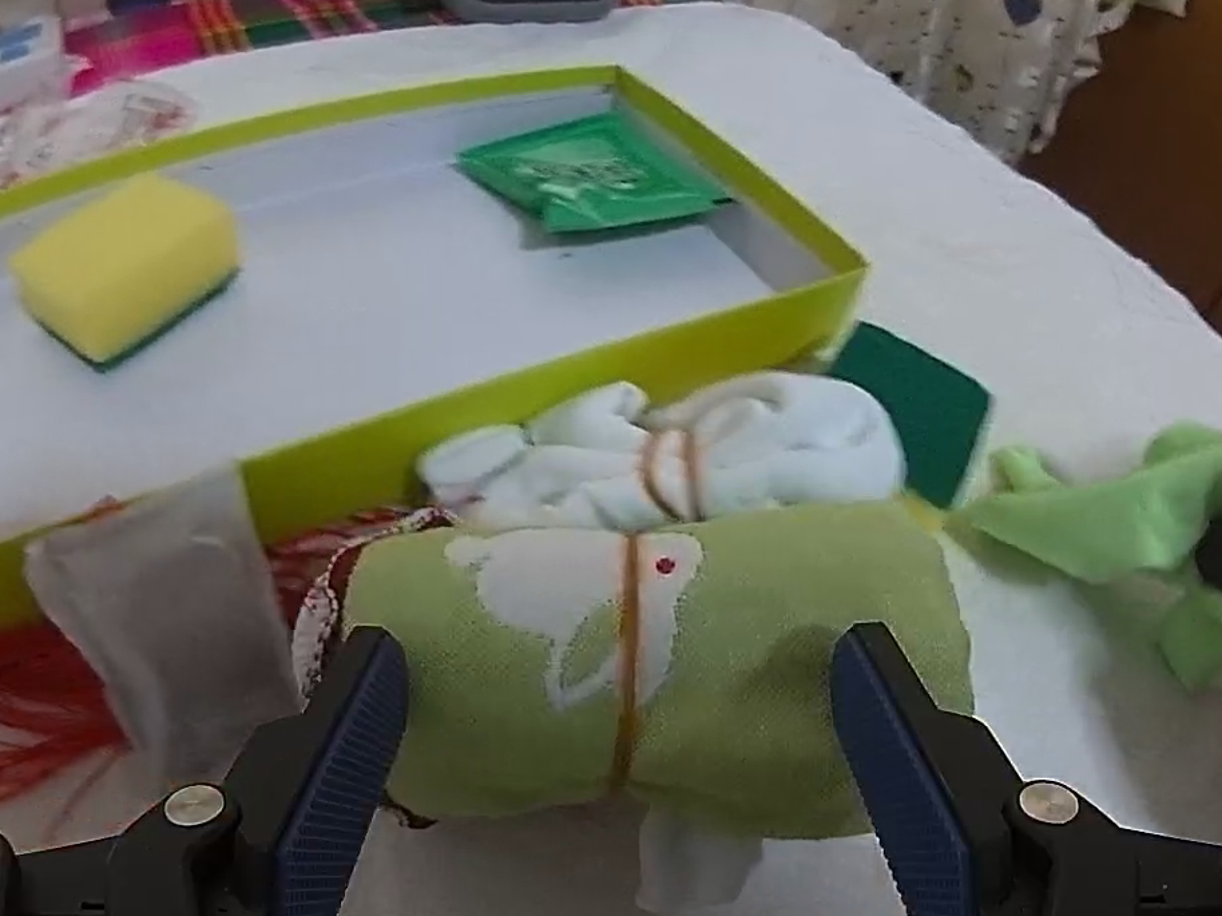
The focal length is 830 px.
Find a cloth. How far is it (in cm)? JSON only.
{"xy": [748, 443], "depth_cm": 16.2}
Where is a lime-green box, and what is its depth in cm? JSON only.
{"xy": [399, 310], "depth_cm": 23.9}
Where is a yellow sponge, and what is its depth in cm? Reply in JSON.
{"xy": [116, 274], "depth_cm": 19.5}
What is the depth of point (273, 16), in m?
0.44
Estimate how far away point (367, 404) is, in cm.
21.3
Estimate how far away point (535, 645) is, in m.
0.12
